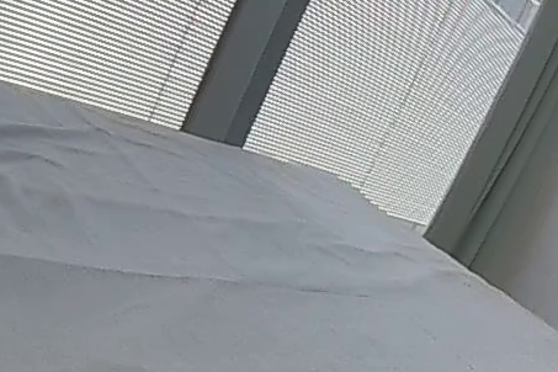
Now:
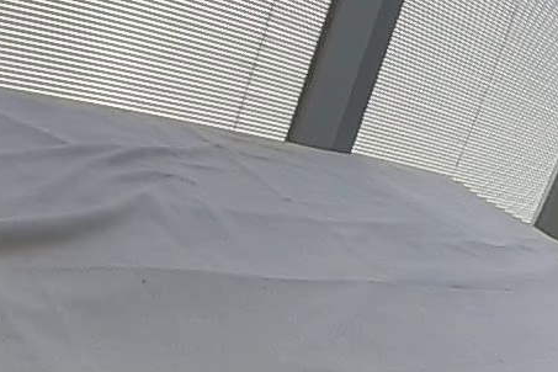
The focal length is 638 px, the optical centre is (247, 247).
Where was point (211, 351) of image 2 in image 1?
[18, 341]
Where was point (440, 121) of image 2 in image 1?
[351, 120]
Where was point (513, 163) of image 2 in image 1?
[412, 168]
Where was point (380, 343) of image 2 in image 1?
[205, 343]
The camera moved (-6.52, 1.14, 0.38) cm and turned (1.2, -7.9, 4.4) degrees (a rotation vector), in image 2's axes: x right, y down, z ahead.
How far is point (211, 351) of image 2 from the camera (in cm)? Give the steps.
In image 1: (18, 341)
Lens distortion: too large to triangulate
Depth by eye ~ 42.0 cm
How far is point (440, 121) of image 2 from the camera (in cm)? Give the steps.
In image 1: (351, 120)
Lens distortion: too large to triangulate
Depth by eye ~ 166.4 cm
